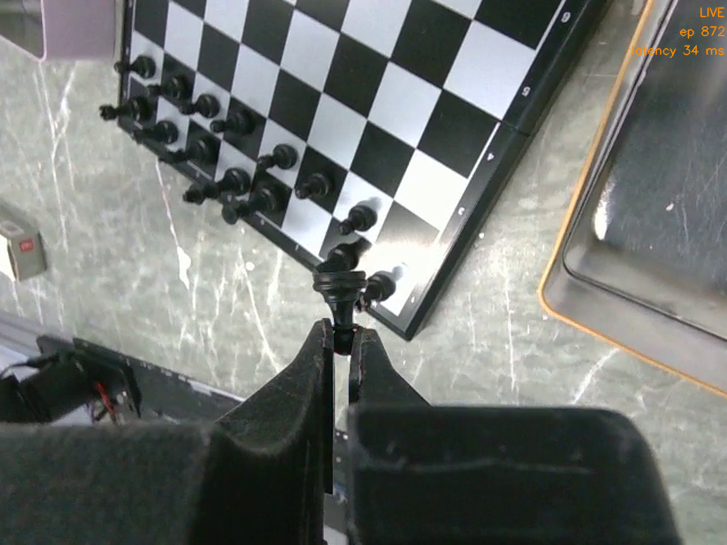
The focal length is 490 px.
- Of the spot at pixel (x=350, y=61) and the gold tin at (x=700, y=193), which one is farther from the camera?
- the spot at pixel (x=350, y=61)
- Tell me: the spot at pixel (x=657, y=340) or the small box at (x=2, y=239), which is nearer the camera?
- the spot at pixel (x=657, y=340)
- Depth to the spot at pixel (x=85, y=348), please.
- 59.3 centimeters
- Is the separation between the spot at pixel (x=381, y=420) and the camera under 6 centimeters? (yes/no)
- yes
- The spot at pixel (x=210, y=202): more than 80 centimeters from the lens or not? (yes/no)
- no
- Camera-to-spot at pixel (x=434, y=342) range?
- 31.3 centimeters
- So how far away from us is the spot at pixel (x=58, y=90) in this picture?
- 43.3 centimeters
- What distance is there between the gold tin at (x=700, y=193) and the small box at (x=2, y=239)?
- 62.6 centimeters
